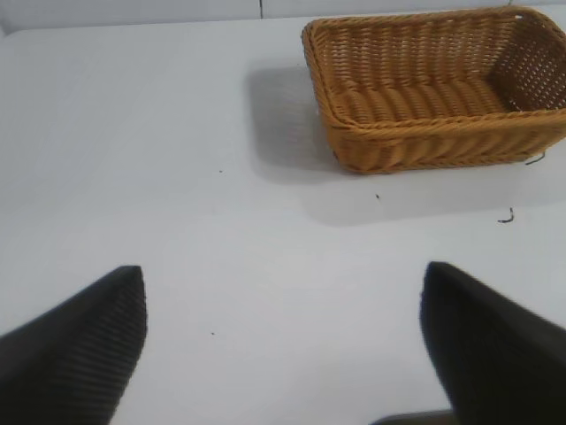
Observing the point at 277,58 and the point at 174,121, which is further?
the point at 277,58

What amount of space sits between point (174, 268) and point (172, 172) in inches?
4.41

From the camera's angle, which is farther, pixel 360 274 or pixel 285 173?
pixel 285 173

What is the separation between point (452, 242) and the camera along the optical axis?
1.375 feet

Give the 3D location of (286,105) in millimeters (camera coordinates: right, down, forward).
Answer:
(-2, -111, 535)

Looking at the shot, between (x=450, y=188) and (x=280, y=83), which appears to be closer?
(x=450, y=188)

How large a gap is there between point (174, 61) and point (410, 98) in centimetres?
29.7

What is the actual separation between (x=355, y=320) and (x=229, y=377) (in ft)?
0.355

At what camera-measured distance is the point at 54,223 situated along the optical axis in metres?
0.421

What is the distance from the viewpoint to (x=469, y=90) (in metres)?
0.538

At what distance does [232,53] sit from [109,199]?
10.54 inches

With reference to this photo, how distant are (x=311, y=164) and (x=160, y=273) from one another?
186mm

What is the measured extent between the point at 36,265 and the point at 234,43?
373 mm

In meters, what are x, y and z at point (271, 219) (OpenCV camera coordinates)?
(-0.016, 0.017, 0.429)

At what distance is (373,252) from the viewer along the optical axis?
409mm

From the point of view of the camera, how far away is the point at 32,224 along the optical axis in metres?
0.420

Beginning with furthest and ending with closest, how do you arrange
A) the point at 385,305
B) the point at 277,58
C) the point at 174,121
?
the point at 277,58, the point at 174,121, the point at 385,305

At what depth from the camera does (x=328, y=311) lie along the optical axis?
37.5 cm

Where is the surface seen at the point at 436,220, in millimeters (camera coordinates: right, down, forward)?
(140, 18, 433)

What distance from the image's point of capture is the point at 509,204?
1.466 ft

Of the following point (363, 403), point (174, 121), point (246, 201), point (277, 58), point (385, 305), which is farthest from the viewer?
point (277, 58)

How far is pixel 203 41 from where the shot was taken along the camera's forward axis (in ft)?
2.020

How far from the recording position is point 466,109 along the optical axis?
0.518 m
